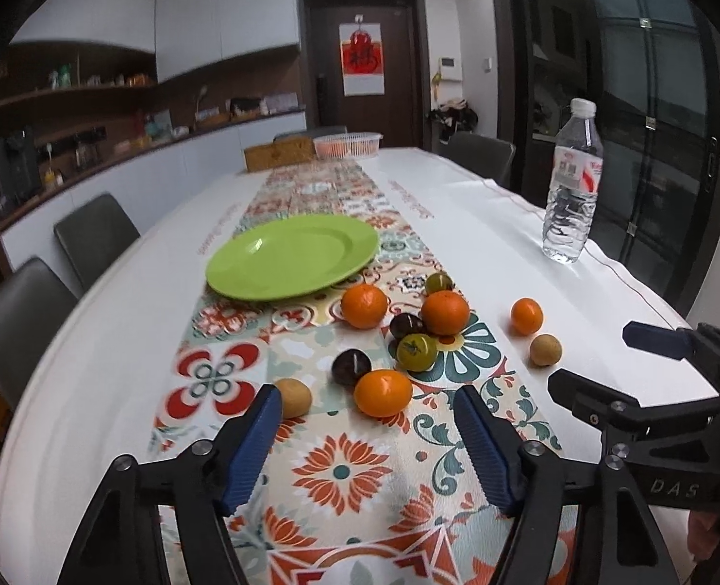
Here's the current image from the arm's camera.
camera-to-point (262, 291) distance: 29.2 centimeters.
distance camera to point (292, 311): 28.7 centimeters.
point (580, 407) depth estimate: 9.6 centimeters.
